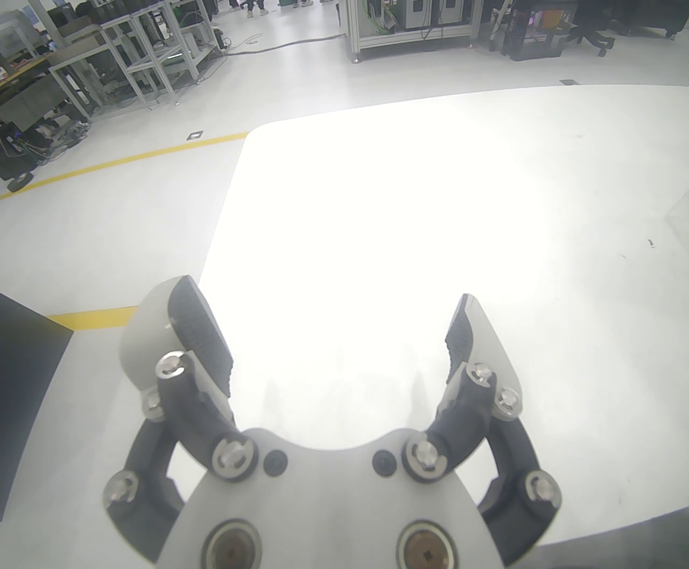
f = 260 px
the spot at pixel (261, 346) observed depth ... 9 inches
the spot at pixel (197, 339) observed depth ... 4 inches
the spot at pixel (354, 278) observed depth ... 10 inches
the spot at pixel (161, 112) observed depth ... 106 inches
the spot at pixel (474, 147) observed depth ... 14 inches
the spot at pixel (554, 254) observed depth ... 10 inches
